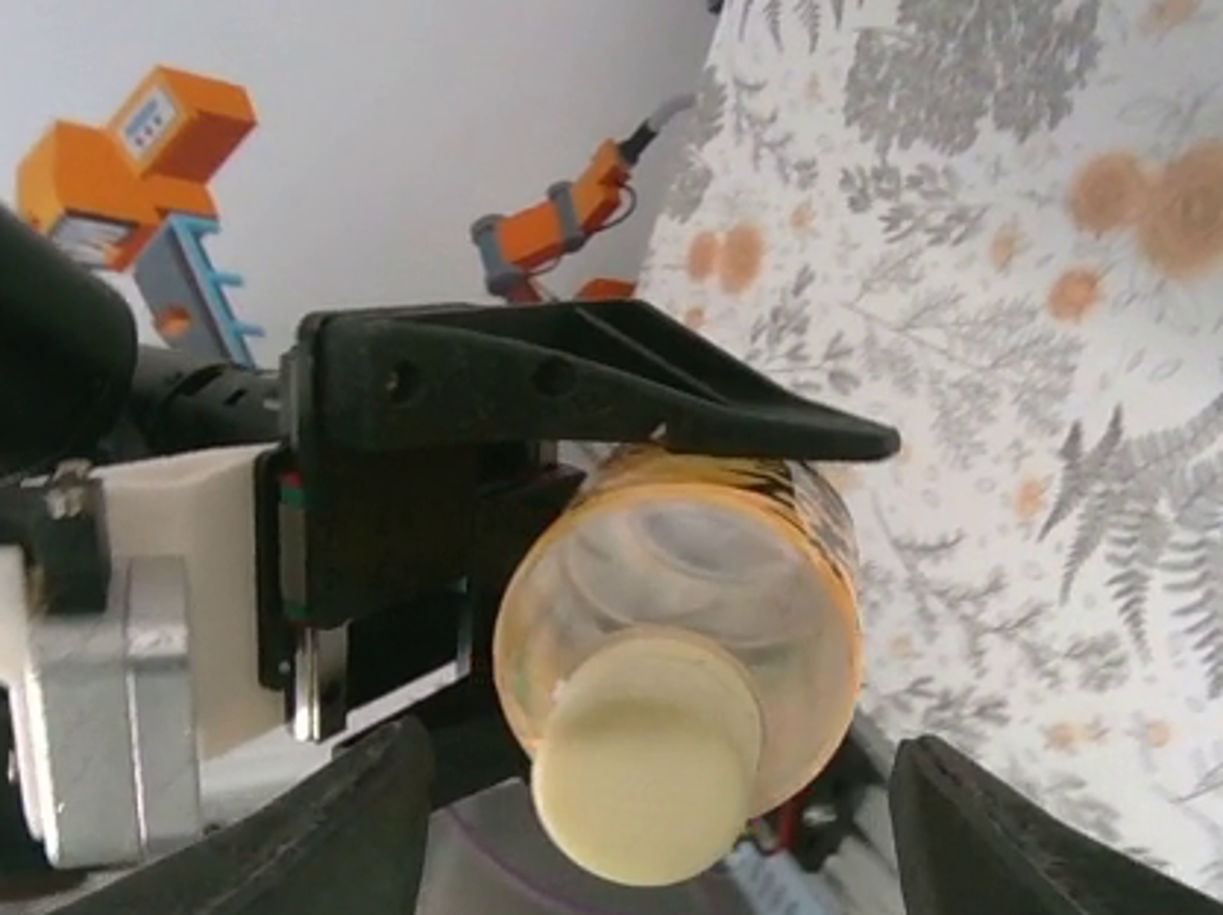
The estimated width of the pale cap @ column 643, row 755 is 3.0 centimetres.
